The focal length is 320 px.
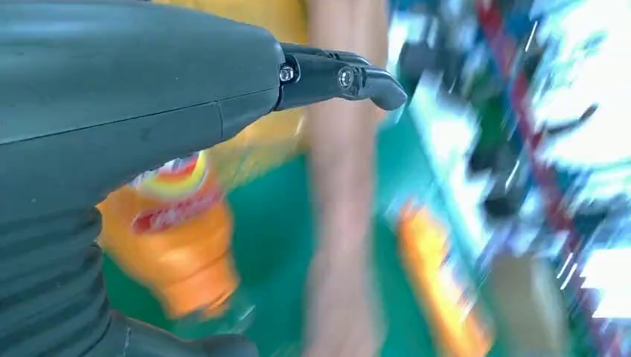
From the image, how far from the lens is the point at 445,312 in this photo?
0.46m

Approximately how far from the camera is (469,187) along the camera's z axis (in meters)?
0.83

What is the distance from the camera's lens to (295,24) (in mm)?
455

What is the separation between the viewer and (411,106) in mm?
722

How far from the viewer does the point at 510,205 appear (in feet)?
2.75

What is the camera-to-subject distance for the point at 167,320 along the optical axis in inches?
9.00

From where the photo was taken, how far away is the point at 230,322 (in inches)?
10.47
